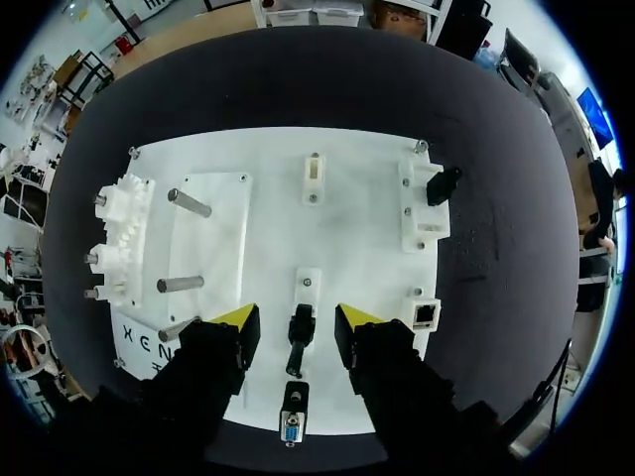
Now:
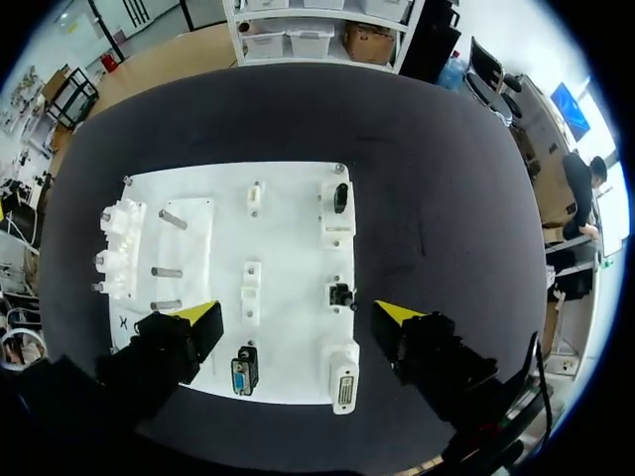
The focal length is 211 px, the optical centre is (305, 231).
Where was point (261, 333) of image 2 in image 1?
[315, 362]
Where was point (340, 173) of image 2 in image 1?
[421, 152]
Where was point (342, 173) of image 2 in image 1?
[423, 152]
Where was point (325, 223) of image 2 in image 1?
[417, 218]
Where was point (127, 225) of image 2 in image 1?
[129, 210]
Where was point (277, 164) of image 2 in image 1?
[340, 132]
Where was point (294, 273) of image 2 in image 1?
[366, 284]
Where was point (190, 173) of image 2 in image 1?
[217, 140]
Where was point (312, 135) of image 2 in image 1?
[378, 103]
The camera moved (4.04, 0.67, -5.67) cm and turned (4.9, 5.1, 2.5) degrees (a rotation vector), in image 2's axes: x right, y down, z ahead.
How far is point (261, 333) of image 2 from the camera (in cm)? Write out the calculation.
Same point in image 1: (315, 362)
Lens distortion: too large to triangulate
Estimated depth ≈ 17.5 cm
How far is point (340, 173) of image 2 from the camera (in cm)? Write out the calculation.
Same point in image 1: (421, 152)
Lens distortion: too large to triangulate
Estimated depth ≈ 20.9 cm
